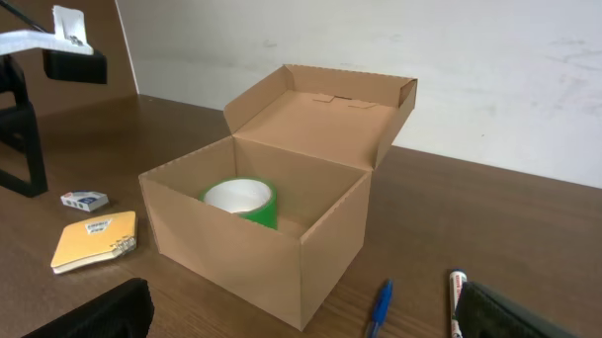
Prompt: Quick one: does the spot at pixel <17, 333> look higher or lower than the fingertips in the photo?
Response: lower

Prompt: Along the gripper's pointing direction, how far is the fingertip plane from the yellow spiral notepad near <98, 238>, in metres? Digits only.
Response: 0.228

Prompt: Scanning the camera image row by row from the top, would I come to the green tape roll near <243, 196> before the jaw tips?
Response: yep

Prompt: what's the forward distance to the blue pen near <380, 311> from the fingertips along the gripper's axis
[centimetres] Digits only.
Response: 14.0

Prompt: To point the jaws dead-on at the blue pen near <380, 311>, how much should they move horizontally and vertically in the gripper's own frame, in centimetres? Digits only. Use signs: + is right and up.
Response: (6.6, -15.9)

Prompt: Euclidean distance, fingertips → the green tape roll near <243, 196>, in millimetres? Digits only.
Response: 298

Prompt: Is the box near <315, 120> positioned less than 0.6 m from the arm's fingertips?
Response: yep

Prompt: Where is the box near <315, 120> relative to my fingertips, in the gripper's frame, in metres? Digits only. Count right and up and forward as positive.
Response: (0.011, -0.035, 0.340)

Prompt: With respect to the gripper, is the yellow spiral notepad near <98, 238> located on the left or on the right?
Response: left

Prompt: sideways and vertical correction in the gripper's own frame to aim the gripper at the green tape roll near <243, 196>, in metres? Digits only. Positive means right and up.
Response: (-0.076, -0.109)

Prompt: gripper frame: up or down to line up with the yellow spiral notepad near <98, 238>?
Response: down

